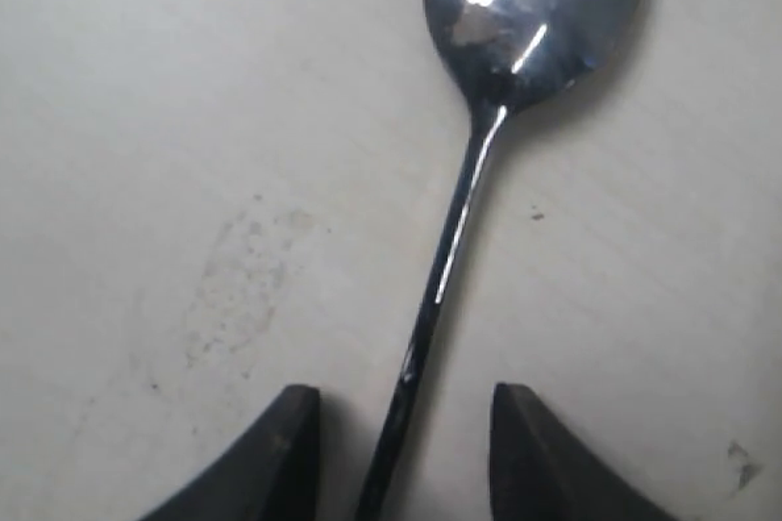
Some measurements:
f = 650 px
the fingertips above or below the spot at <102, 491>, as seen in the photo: above
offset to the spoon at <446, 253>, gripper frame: right 0.7 centimeters, up 3.1 centimeters, forward 1.2 centimeters
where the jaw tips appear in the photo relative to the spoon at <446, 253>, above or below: below
